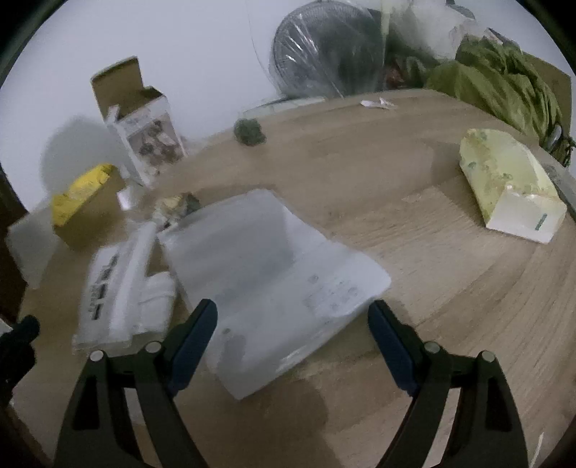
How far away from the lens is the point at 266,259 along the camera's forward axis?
0.17 m

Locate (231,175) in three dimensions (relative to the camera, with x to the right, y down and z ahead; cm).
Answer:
(-7.6, -8.3, 26.3)

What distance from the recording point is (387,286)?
0.14 metres

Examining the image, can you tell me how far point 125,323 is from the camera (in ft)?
0.40

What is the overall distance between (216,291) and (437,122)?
43.2cm

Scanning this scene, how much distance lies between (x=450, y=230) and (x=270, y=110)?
690 millimetres

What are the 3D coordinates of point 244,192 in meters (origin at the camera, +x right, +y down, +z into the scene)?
(-0.052, -0.054, 0.232)

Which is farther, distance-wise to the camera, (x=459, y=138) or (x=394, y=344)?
(x=459, y=138)

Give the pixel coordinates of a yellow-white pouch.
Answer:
(511, 191)

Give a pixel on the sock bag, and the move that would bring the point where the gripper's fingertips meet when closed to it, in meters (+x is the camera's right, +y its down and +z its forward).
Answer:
(108, 288), offset (-0.163, 0.005, 0.010)

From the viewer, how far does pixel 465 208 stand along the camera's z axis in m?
0.16

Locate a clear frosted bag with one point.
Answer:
[273,280]

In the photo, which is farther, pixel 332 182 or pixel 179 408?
pixel 332 182

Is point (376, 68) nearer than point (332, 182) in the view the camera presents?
No

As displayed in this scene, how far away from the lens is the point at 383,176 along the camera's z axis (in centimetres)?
21.7

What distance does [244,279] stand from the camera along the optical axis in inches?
6.11

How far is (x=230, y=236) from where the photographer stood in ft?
0.61

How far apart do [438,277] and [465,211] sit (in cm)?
8.6

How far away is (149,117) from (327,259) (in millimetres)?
340

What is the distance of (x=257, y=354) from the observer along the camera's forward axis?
11.8cm
